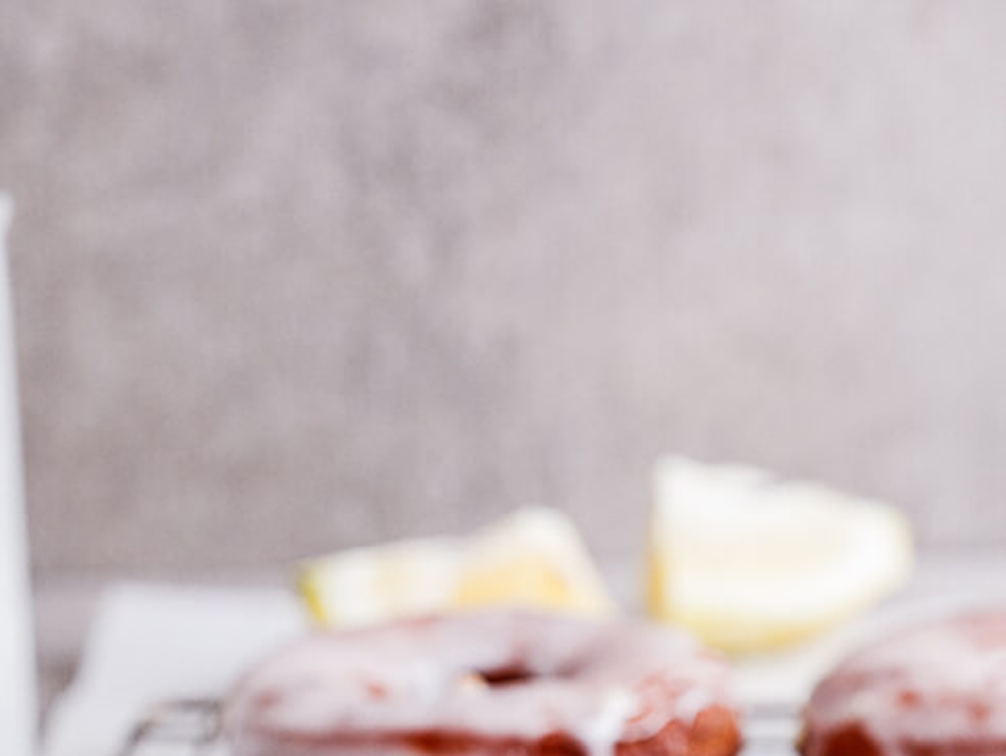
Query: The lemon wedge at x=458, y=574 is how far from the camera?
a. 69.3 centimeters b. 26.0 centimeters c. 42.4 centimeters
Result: a.
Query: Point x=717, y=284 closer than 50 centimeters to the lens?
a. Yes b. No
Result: b.
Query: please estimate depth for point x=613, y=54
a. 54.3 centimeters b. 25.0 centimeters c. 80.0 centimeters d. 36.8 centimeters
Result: c.
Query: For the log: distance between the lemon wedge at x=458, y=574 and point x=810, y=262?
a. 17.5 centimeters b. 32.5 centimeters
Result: a.
